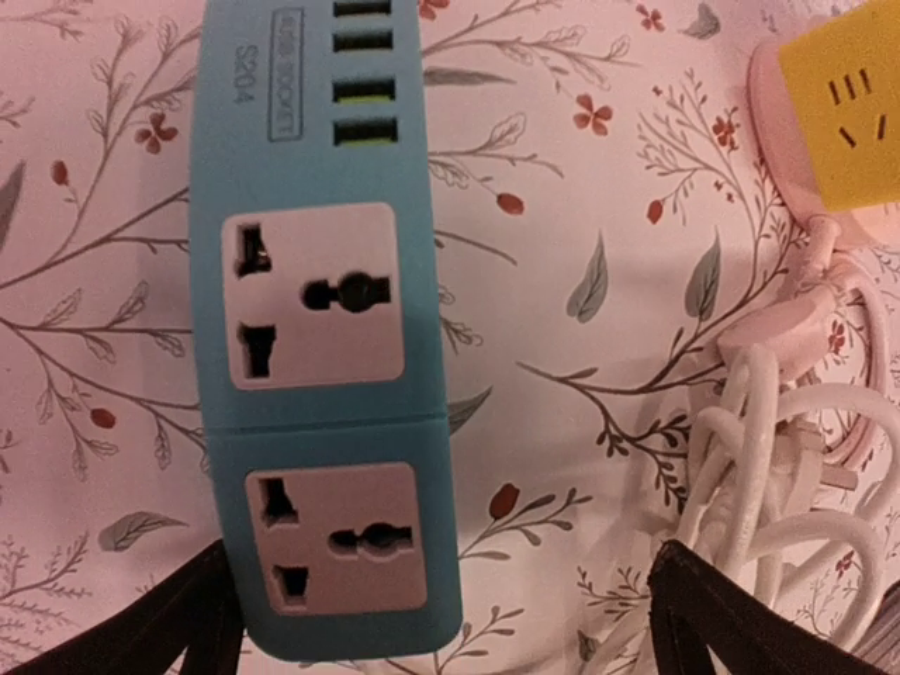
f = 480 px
- Going by the photo, to move the blue power strip to where the yellow cube adapter is, would you go right or left?
= right
- Considering only up and down in the image, which one takes the gripper away from the blue power strip?
= down
- Using the yellow cube adapter as the origin, is the blue power strip up or down along the image's vertical axis?
= down
